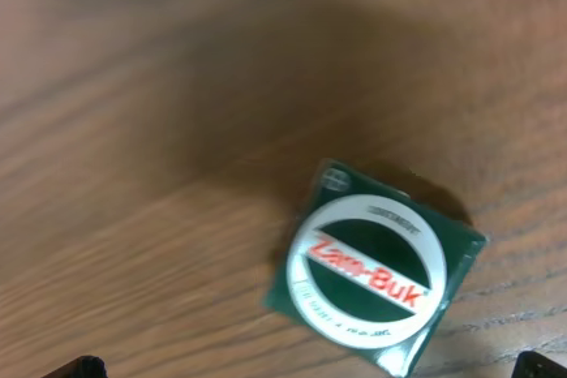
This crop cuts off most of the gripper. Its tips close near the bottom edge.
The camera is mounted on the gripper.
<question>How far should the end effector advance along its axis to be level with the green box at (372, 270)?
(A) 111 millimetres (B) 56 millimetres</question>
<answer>(B)</answer>
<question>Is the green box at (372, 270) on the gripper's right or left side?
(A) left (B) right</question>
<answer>(B)</answer>
